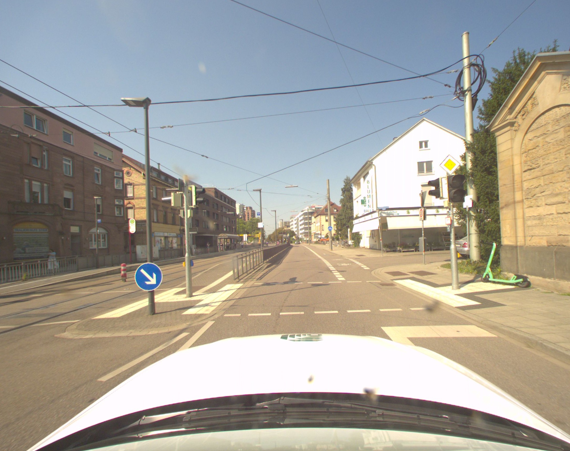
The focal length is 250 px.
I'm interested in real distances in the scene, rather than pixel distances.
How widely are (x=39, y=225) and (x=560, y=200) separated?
1282 inches

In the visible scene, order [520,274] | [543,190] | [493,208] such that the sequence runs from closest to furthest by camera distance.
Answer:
[543,190]
[520,274]
[493,208]

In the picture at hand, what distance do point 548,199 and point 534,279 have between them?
1.96m

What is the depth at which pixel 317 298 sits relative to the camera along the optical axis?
6.41 metres

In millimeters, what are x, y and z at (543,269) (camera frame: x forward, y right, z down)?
(5675, 6169, 1027)

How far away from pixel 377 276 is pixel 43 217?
2804cm

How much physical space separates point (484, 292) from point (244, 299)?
613cm

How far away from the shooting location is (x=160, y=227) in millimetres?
44093

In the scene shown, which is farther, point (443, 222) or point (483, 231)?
point (443, 222)

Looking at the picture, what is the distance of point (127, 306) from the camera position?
6217mm

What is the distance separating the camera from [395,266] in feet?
40.0

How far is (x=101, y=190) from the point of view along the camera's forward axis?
31398 mm

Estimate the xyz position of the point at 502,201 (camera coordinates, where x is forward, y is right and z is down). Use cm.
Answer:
(682, 612, -66)

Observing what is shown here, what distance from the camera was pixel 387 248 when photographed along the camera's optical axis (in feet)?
71.2

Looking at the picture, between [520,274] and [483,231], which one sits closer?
[520,274]

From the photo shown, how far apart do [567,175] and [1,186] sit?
3267 centimetres

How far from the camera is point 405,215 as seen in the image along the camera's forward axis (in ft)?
62.4

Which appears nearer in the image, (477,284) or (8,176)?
(477,284)

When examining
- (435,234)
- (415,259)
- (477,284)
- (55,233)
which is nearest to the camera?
(477,284)

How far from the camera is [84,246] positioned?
28.4 m

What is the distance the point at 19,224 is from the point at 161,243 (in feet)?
73.3

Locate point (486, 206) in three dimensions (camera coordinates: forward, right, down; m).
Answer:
(8.50, 7.04, -0.65)

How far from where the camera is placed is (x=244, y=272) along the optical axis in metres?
10.8
